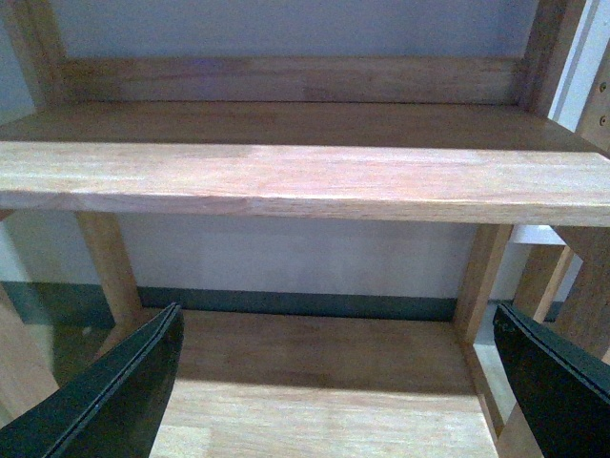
<question>How far am I from the shelf board at (287, 176), measured at the fingertips? Roughly is fine. Reply in plain English.</question>
<answer>22 cm from the fingertips.</answer>
